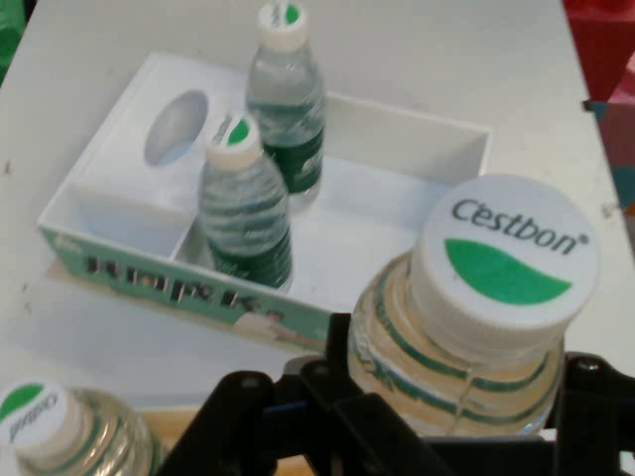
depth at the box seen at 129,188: 45 centimetres
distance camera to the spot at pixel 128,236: 49 centimetres
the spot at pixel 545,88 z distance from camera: 62 centimetres
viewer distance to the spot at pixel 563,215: 12 centimetres
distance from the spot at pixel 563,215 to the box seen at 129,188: 39 centimetres
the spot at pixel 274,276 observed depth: 44 centimetres
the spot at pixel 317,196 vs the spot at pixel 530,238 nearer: the spot at pixel 530,238
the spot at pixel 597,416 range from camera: 11 centimetres
